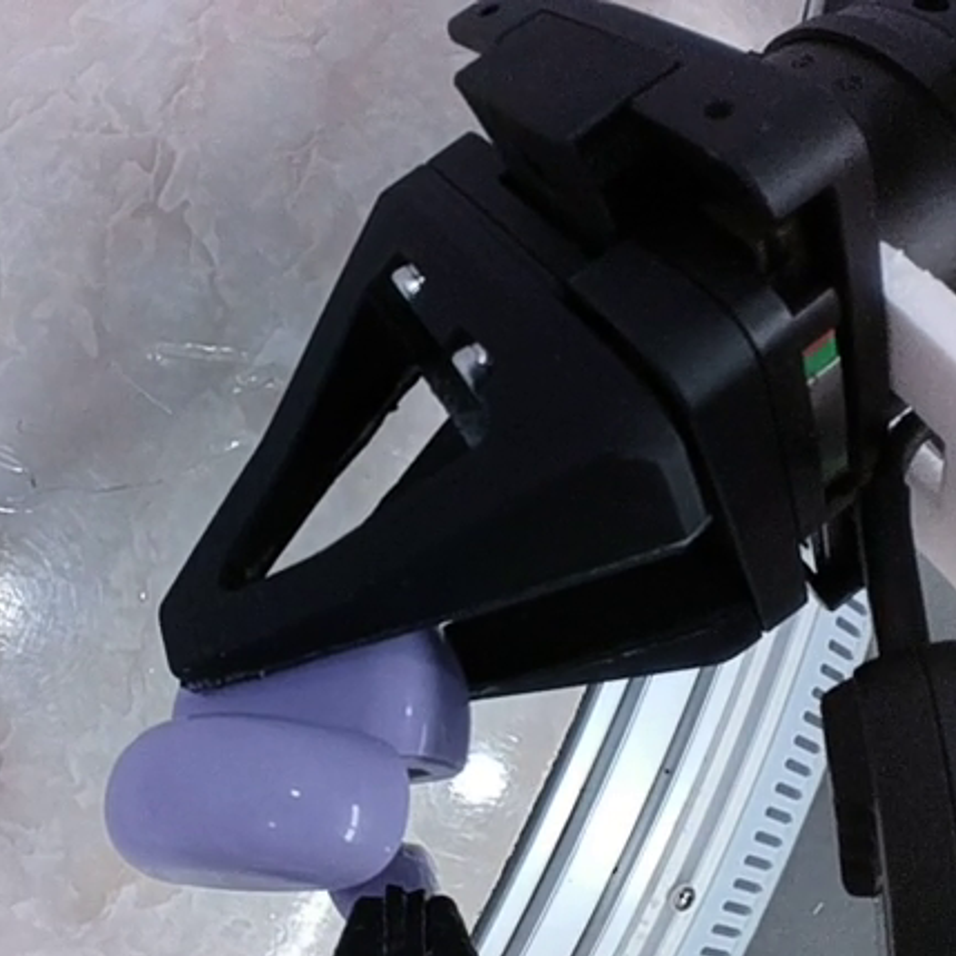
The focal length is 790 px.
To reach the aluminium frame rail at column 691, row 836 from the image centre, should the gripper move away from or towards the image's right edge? towards
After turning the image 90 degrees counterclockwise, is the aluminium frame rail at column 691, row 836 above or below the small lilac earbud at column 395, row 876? above
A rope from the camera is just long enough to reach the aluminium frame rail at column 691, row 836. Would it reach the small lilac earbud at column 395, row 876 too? yes
